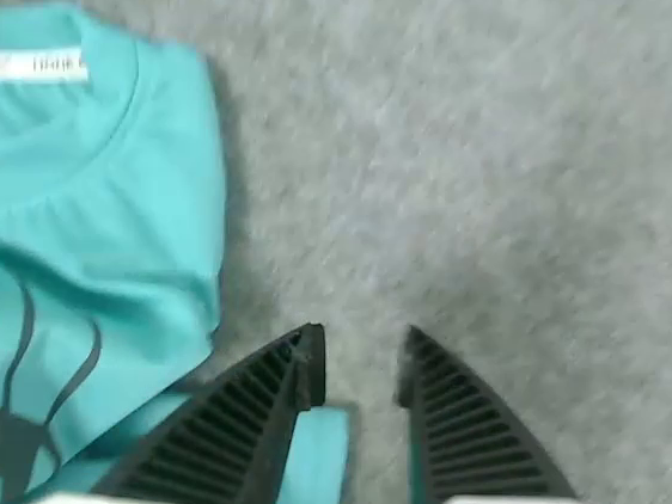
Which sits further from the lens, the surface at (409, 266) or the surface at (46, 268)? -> surface at (409, 266)
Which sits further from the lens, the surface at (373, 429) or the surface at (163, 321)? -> surface at (373, 429)
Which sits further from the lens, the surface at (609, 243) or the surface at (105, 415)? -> surface at (609, 243)
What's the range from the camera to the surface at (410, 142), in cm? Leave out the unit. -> 22.7
